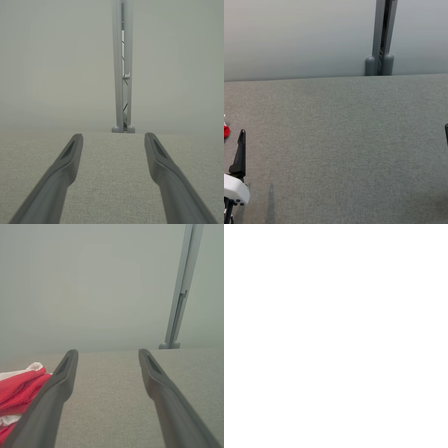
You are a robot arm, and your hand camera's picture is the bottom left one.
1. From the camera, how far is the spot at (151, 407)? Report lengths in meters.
0.281 meters
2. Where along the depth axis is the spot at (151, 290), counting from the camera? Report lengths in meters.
0.675 meters
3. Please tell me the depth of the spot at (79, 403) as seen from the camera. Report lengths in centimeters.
29.3 centimeters
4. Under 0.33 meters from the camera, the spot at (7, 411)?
yes
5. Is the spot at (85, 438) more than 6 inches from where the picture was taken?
yes
